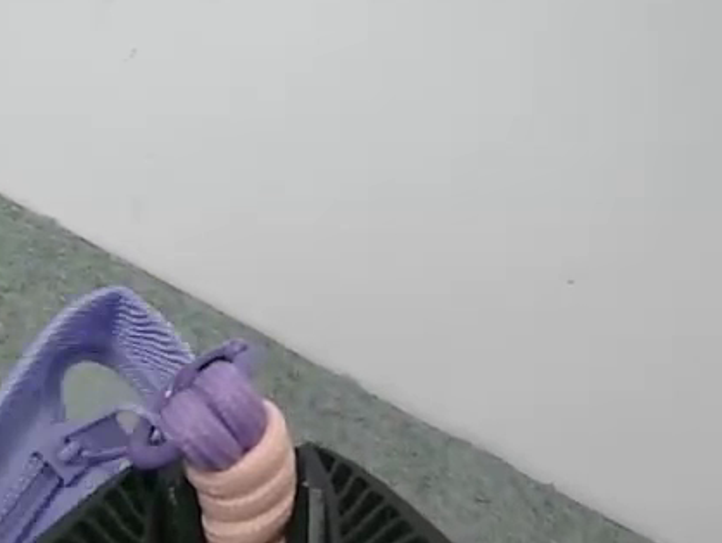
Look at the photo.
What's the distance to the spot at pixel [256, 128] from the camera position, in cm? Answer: Roughly 43.5 cm.
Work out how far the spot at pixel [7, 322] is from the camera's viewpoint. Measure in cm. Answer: Maybe 40.9 cm.
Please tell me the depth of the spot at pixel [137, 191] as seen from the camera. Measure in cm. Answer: It's 46.9 cm away.
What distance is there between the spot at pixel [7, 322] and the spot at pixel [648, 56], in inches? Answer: About 13.7 in.
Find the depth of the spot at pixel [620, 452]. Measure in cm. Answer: Its depth is about 48.8 cm.
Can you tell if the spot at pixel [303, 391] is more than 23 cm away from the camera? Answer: Yes.
